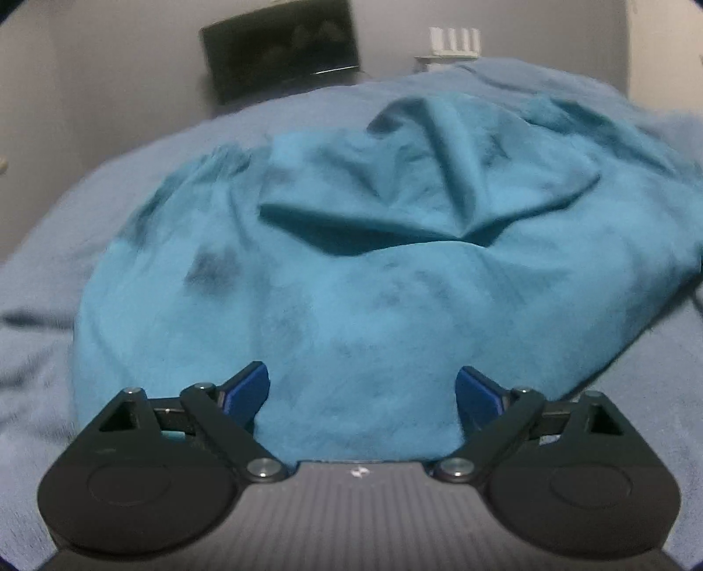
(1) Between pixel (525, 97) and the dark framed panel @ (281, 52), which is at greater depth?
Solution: the dark framed panel @ (281, 52)
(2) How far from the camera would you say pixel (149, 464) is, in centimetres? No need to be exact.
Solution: 5 centimetres
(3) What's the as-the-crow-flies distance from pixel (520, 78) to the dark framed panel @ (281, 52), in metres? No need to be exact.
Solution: 1.25 metres
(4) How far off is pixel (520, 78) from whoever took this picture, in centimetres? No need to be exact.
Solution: 66 centimetres
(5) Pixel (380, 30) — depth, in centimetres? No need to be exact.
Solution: 139 centimetres
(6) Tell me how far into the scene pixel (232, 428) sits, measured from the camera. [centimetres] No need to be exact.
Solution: 8 centimetres
